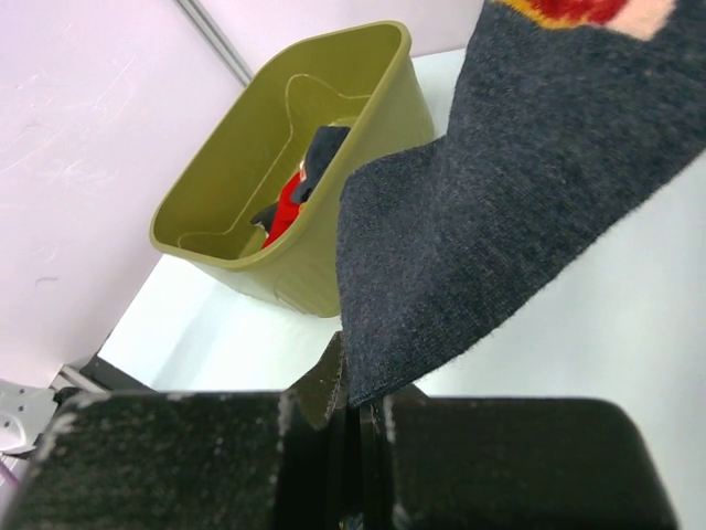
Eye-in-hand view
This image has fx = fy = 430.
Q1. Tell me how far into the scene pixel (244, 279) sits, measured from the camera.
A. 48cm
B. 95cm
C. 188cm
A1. A

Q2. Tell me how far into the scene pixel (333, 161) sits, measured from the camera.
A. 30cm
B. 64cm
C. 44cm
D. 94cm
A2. C

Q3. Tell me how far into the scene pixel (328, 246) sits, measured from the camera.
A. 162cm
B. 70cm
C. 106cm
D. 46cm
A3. D

